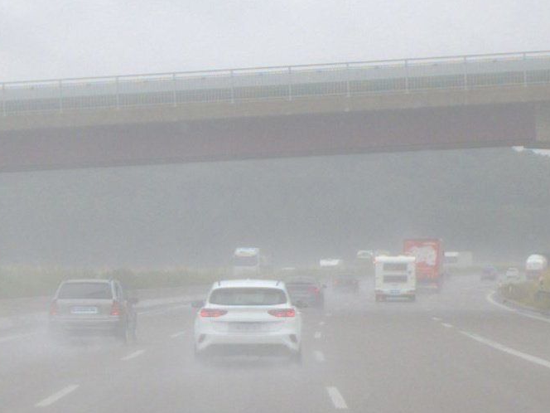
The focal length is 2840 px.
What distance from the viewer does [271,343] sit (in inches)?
1777

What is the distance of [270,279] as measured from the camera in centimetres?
4587

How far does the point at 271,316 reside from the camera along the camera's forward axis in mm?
45126

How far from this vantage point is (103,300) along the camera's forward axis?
58.9 meters

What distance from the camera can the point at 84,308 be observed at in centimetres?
5899

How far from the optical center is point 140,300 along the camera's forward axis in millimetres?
59063
